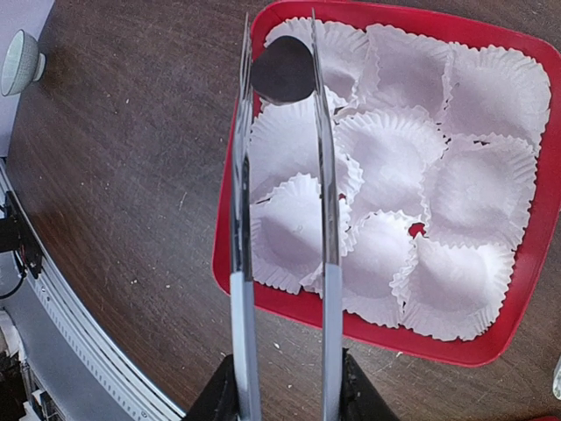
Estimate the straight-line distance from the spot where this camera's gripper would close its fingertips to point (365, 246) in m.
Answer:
0.101

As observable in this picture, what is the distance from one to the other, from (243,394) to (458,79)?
0.611 ft

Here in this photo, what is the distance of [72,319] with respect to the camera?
364 millimetres

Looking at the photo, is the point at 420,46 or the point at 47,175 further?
the point at 47,175

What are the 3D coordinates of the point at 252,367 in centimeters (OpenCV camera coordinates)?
(-0.9, 4.2, 7.1)

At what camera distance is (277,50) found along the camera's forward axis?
4.64 inches

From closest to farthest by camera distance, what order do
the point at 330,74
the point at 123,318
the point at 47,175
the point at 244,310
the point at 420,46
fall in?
the point at 244,310
the point at 420,46
the point at 330,74
the point at 123,318
the point at 47,175

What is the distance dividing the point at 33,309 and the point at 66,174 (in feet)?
1.144

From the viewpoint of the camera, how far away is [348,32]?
0.527ft

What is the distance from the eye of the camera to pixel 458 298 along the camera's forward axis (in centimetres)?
16.6

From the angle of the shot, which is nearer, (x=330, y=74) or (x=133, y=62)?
(x=330, y=74)

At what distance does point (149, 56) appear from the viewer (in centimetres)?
25.4

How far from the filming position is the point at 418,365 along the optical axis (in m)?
0.193

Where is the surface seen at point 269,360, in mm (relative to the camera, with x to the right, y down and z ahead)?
(-13, 134, 239)

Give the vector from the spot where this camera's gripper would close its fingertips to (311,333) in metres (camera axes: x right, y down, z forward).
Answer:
(0.020, 0.045, 0.130)

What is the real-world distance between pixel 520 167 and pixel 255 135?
0.167 meters

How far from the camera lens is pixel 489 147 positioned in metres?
0.143

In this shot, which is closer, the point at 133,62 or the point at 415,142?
the point at 415,142

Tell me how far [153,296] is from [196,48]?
0.811 feet

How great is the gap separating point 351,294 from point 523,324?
0.143 metres

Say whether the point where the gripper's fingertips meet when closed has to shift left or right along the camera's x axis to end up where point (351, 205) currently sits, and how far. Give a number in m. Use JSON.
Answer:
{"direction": "right", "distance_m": 0.038}

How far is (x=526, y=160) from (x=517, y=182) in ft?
0.049

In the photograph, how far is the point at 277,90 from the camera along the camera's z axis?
0.116 m

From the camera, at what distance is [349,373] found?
7.1 cm

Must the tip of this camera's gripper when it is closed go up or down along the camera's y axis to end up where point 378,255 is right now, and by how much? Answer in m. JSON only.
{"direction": "up", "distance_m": 0.026}

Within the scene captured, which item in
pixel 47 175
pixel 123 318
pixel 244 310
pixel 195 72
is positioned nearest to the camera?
pixel 244 310

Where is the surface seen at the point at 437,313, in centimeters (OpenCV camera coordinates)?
(9.9, 6.8, 16.8)
